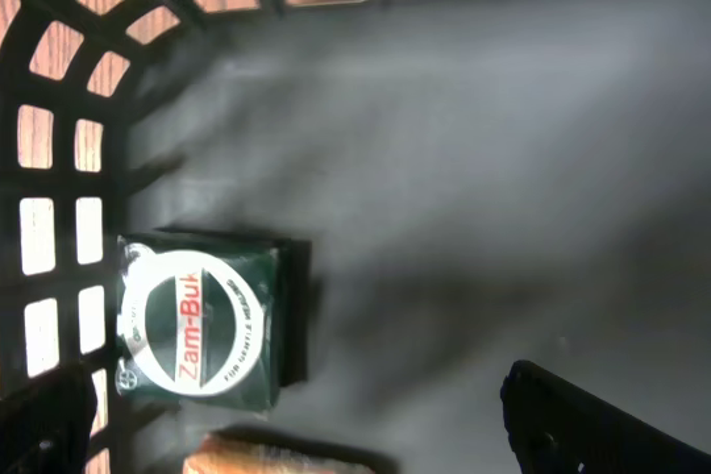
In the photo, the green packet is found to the left of the gripper.
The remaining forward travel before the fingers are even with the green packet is 2.4 in.
